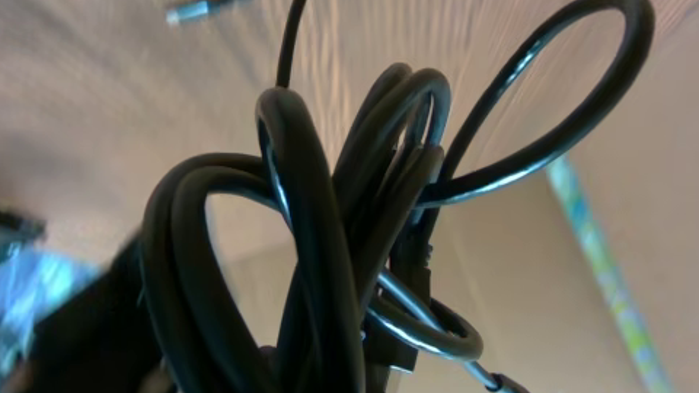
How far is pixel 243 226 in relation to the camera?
74.1 centimetres

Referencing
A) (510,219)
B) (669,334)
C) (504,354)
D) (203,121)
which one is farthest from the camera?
(510,219)

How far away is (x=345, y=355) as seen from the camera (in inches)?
2.76

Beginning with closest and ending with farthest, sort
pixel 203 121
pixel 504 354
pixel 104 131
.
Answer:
pixel 104 131 < pixel 203 121 < pixel 504 354

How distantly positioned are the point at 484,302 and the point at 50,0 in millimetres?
784

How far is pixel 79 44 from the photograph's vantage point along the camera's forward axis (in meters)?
0.298

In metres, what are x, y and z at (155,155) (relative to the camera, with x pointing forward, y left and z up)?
(0.456, 0.193, 0.041)

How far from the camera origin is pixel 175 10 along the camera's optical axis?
298 millimetres

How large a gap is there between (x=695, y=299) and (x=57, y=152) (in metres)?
0.780

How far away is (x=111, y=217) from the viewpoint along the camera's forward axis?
0.559 m

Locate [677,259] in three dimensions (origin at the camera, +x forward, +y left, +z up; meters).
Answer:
(0.663, -0.439, -0.085)

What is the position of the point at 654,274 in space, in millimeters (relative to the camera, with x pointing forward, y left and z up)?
(721, -445, -114)

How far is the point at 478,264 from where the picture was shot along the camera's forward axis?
87.7 cm

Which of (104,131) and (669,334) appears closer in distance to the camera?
(104,131)

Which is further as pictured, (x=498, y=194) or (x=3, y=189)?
(x=498, y=194)

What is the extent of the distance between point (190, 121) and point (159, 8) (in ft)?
0.464

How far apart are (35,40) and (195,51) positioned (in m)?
0.102

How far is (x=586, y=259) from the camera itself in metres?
0.873

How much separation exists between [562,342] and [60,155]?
0.810 m

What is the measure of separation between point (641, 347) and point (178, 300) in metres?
0.926

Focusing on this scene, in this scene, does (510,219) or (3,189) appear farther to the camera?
(510,219)

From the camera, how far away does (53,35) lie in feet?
0.930

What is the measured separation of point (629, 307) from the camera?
811 mm
